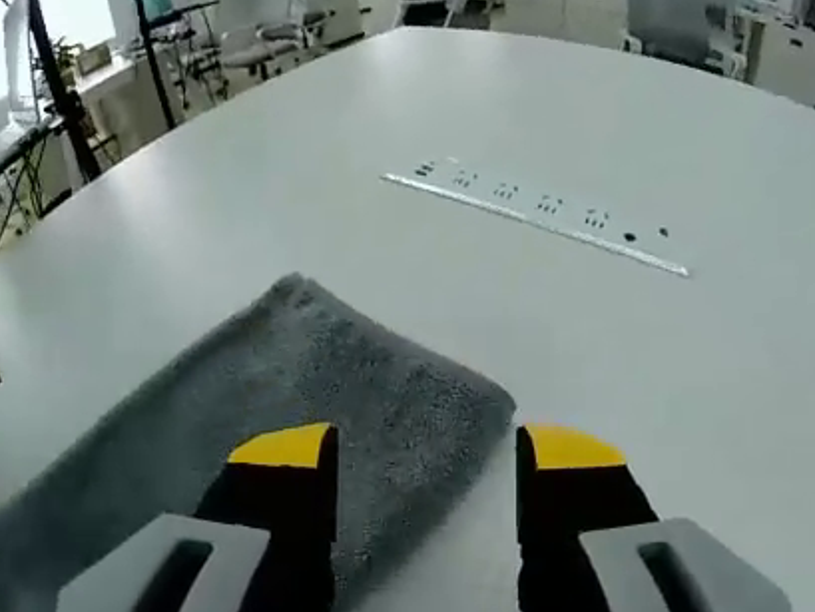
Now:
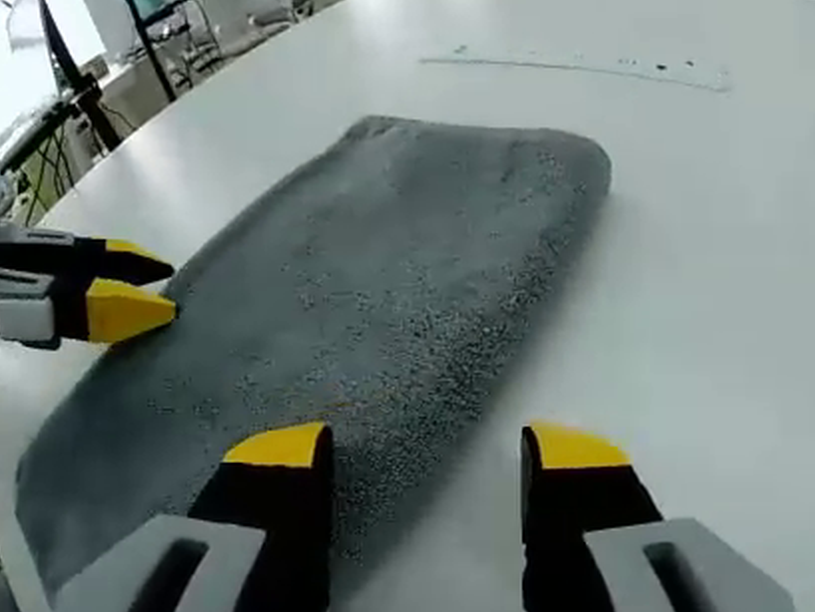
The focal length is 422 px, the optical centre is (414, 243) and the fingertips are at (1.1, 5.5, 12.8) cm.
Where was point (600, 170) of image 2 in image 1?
[501, 414]
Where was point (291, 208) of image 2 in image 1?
[208, 375]
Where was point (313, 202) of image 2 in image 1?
[228, 376]
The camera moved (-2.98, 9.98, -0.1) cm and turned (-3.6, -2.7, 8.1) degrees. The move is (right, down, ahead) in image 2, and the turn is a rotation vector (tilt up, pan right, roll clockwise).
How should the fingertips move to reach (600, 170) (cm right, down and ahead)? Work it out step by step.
In image 1: (501, 414)
Lens distortion: too large to triangulate
Estimated depth ≈ 18.7 cm
Right of the camera ≈ 8.9 cm
Down from the camera ≈ -3.5 cm
From the fingertips = (right, down, depth) − fingertips = (8.9, -3.5, 18.7) − (1.1, 5.5, 12.8) = (7.8, -9.0, 5.9) cm
If I closed now, would that point be between the fingertips? no
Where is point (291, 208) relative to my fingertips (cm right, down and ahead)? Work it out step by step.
In image 1: (208, 375)
Lens distortion: too large to triangulate
Estimated depth ≈ 21.5 cm
Right of the camera ≈ -6.5 cm
Down from the camera ≈ -1.8 cm
From the fingertips = (right, down, depth) − fingertips = (-6.5, -1.8, 21.5) − (1.1, 5.5, 12.8) = (-7.6, -7.3, 8.7) cm
If I closed now, would that point be between the fingertips? no
